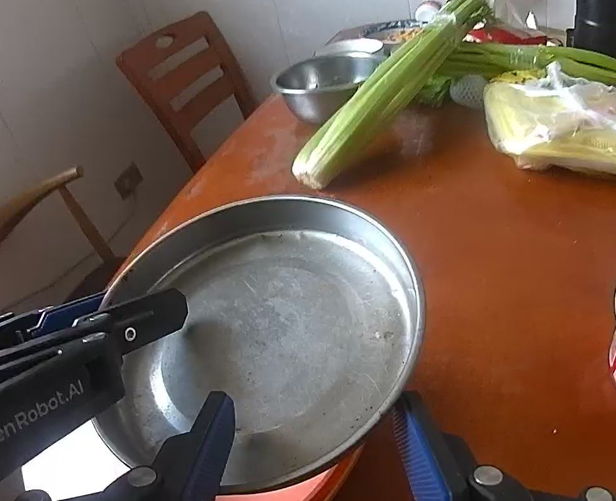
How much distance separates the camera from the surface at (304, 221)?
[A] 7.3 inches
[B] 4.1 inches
[A] 7.3 inches
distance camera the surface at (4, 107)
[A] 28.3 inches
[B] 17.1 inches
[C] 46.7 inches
[A] 28.3 inches
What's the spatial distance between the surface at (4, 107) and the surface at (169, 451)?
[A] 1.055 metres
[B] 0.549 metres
[A] 1.055 metres
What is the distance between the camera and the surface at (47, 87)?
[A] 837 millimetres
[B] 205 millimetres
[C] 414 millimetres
[A] 837 millimetres
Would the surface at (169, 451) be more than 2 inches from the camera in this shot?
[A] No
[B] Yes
[B] Yes
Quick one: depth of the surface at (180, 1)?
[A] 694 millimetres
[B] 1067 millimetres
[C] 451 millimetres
[B] 1067 millimetres
